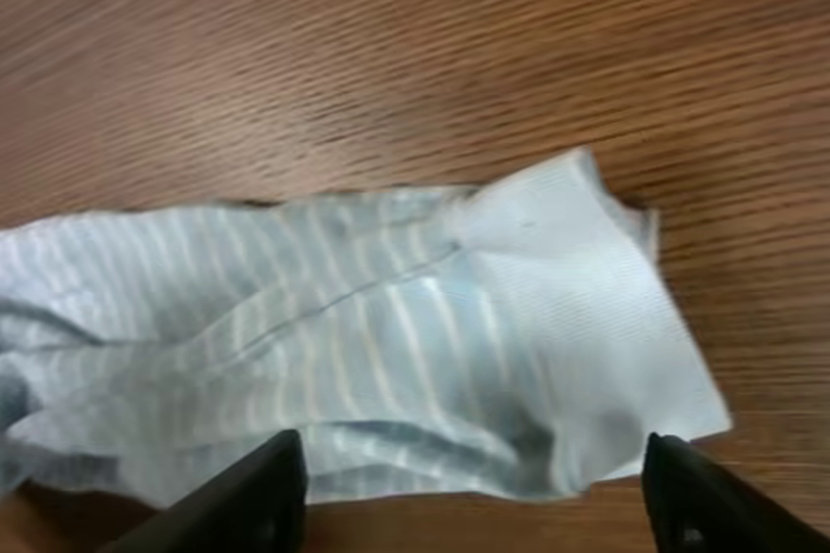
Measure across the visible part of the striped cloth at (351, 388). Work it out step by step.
Actual span ~ 9.6 cm
Edges: (327, 194), (366, 498)
Span in the image = sqrt((366 - 327)**2 + (498 - 194)**2) = 306 px
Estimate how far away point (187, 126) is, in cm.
15.7
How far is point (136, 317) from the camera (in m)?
0.176
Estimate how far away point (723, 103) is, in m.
0.114
